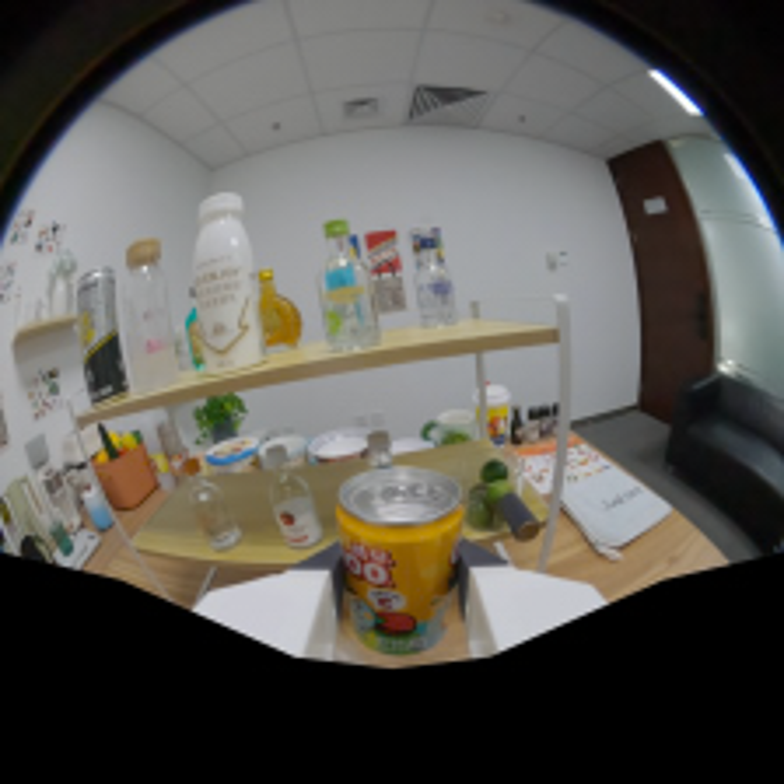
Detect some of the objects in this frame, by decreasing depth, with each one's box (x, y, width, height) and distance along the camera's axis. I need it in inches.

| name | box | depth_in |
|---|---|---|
| green potted plant | [192, 392, 56, 52] | 51.7 |
| yellow glass bottle | [259, 270, 42, 80] | 12.0 |
| small clear glass bottle | [416, 234, 42, 95] | 11.7 |
| small clear glass bottle | [266, 444, 56, 106] | 9.3 |
| small clear glass bottle | [182, 458, 60, 92] | 9.1 |
| small clear glass bottle | [126, 238, 52, 154] | 7.8 |
| small clear glass bottle | [318, 220, 64, 134] | 7.6 |
| clear bottle green cap | [326, 220, 24, 18] | 7.5 |
| white plastic bottle | [192, 192, 70, 182] | 7.1 |

